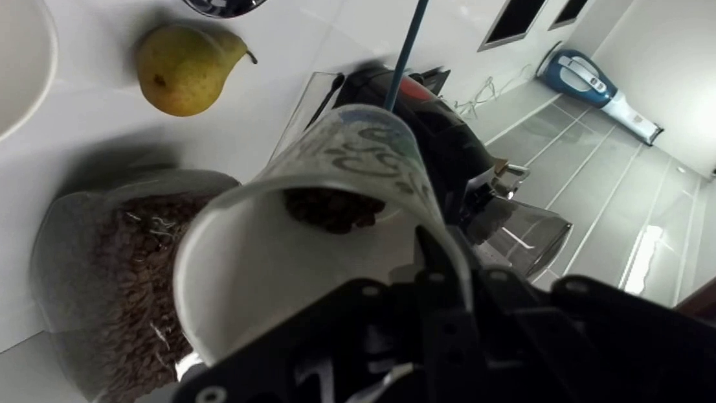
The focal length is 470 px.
The tilted cup at (316, 256) appears at a camera distance of 212 mm.
From where the picture was taken, the spot at pixel (671, 59) is about 1404 mm away.
The distance from the camera to the spot at pixel (680, 91) is 1409 mm.
The direct distance between the tilted cup at (316, 256) and the spot at pixel (48, 105) works out to 252 mm.
